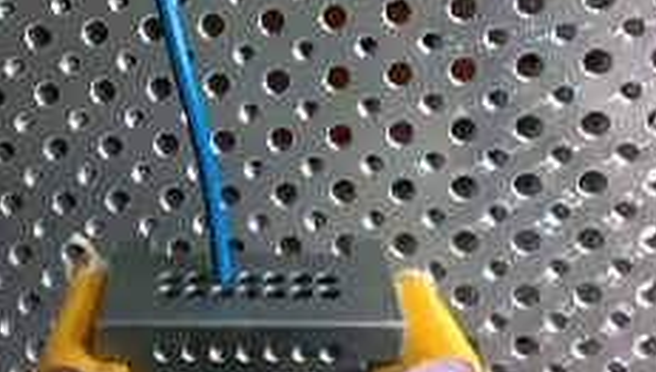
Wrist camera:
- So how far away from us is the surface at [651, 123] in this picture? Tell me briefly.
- Looks like 29.1 centimeters.
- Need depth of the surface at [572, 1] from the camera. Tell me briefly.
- I'd estimate 27.3 centimeters.
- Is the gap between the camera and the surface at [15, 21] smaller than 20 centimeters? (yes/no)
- no
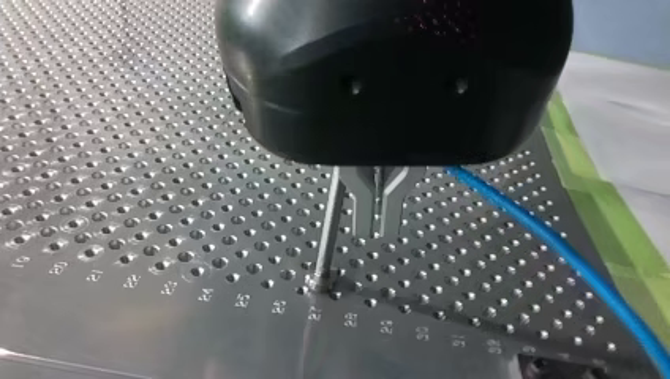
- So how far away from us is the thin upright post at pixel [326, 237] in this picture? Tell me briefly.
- Looks like 25.8 centimeters.
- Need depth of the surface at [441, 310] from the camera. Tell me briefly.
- I'd estimate 27.9 centimeters.
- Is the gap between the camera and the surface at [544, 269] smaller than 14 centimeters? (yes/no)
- no
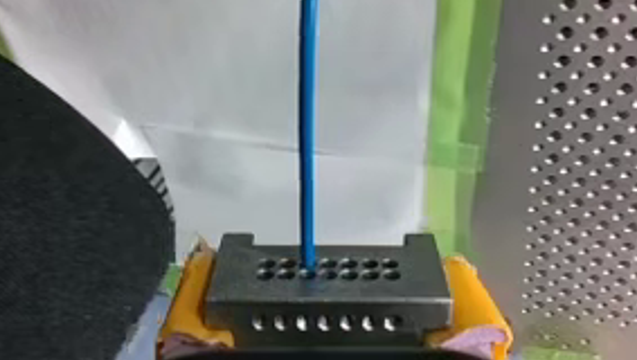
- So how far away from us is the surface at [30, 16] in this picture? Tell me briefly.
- Looks like 57.1 centimeters.
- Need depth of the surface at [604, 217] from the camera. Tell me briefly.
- I'd estimate 51.5 centimeters.
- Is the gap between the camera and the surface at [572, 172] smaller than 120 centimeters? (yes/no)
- yes
